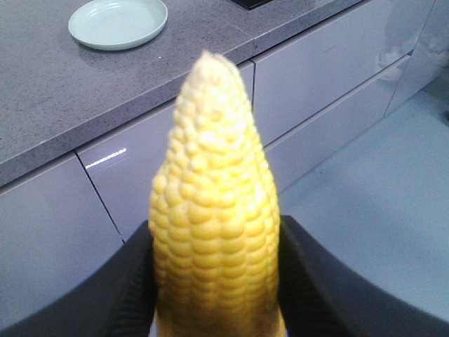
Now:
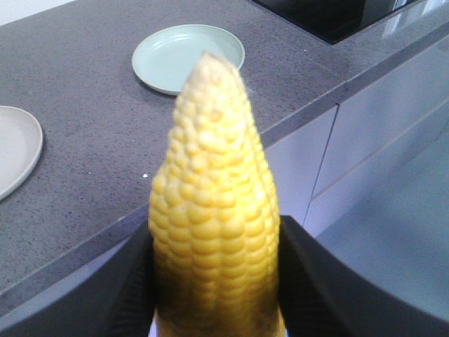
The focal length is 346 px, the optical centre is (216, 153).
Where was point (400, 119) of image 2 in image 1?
[332, 85]
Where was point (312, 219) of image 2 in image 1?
hidden
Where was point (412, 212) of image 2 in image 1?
[361, 179]
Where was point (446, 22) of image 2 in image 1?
out of view
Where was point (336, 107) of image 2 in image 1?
[252, 64]
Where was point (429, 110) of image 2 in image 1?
[364, 80]
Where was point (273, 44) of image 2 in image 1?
[199, 10]
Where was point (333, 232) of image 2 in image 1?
[287, 198]
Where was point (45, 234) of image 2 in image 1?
out of view
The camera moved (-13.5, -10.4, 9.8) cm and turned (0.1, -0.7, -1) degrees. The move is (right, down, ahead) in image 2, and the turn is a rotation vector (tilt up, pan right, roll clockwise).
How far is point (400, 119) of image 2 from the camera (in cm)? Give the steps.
Match in image 1: (332, 85)
Lens distortion: small
Without the rotation = (332, 85) rotated by (-0.1, 0.7, 1) degrees = (338, 87)
Parallax in x = 338 - 400 = -62 px
Pixels from centre = 338 - 216 = 122 px
Depth = (focal length * move right - pixels from centre * move ahead) / parallax = (346 * (-13.5) - 122 * 9.8) / (-62) = (-4671 - 1195.6) / (-62) = -5866.6 / (-62) = 94.6 cm
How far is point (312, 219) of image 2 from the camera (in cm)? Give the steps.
Match in image 1: hidden, so can't triangulate
Estimated depth ≈ 103.9 cm
